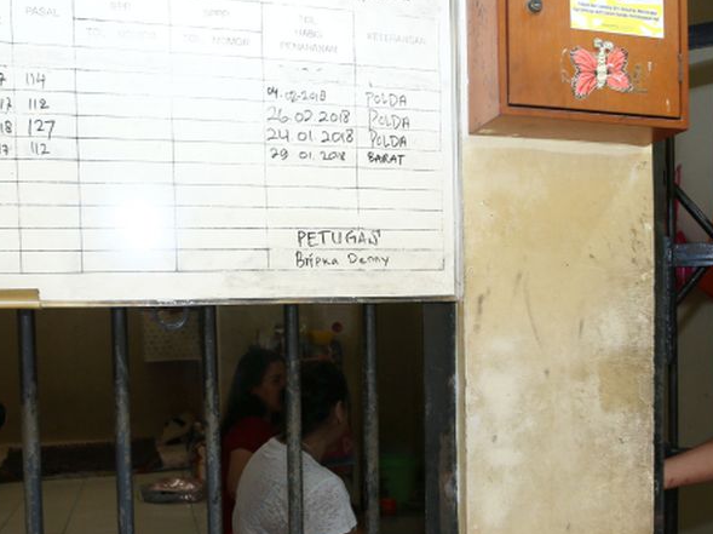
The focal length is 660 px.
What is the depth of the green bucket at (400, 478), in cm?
435.2
